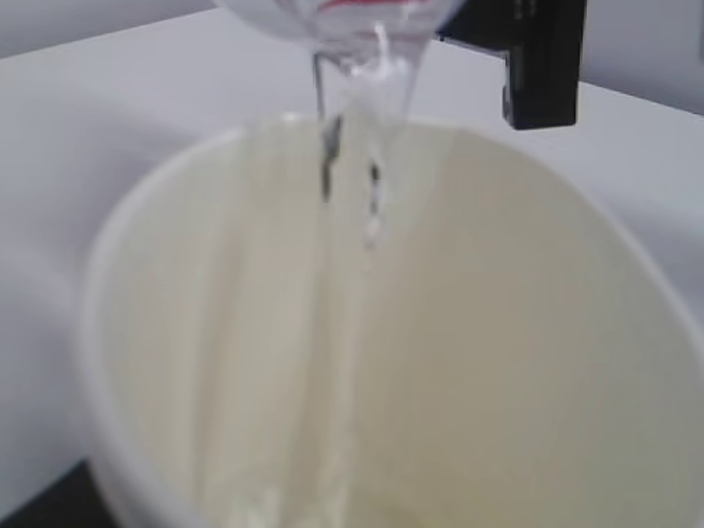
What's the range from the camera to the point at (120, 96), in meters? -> 0.409 m
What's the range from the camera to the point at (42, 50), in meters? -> 0.449 m
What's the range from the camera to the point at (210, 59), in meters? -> 0.489 m
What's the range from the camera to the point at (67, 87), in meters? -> 0.407 m
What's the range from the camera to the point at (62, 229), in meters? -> 0.288 m
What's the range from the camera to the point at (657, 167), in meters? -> 0.453 m
